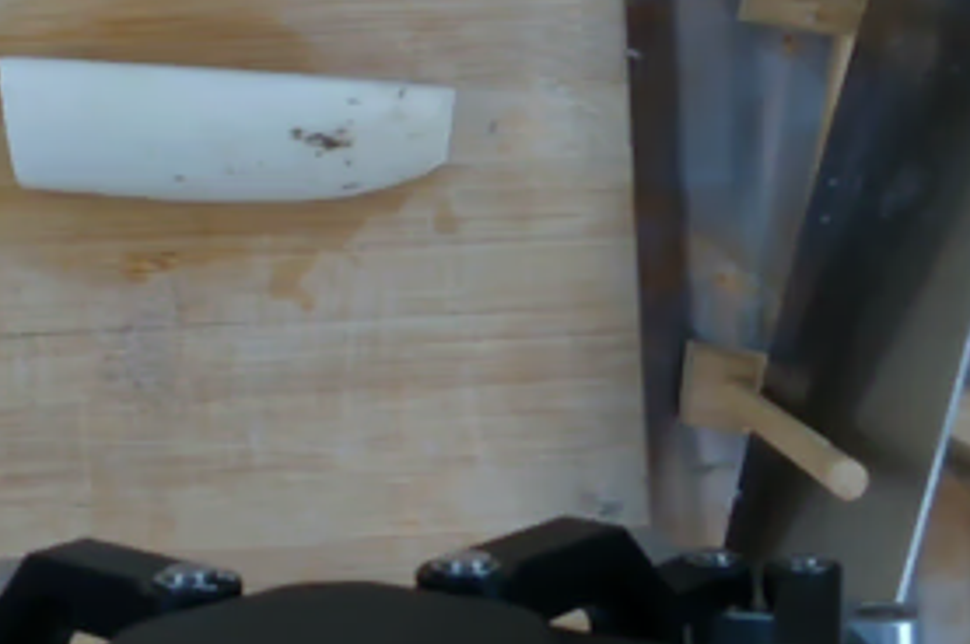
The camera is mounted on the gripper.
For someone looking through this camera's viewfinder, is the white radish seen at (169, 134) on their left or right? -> Left.
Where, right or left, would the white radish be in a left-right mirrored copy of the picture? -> Right.
